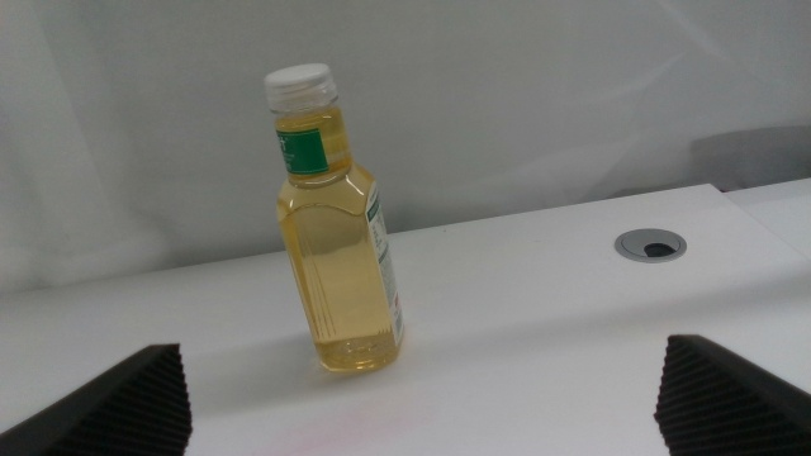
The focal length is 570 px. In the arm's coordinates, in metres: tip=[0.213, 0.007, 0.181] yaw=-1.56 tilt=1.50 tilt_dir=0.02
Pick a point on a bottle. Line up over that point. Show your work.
Bottle: at (327, 203)
Spot straight below the gripper: below the picture
Error right in the picture ≈ -0.057 m
Error up in the picture ≈ 0.211 m
Picture right, in the arm's axes = (cos(yaw), sin(yaw)) = (cos(-1.56), sin(-1.56)) = (0.011, -1.000)
Picture up, in the arm's axes = (-sin(yaw), cos(yaw)) = (1.000, 0.011)
Move = error right × picture right + error up × picture up = -0.057 × (0.011, -1.000) + 0.211 × (1.000, 0.011) = (0.210, 0.059) m
Target = tip + move = (0.213, 0.007) + (0.210, 0.059) = (0.423, 0.066) m
Distance to move = √(0.210² + 0.059²) = 0.218 m
Lined up before moving (within 0.02 m)? 0.218 ≥ 0.02, so no
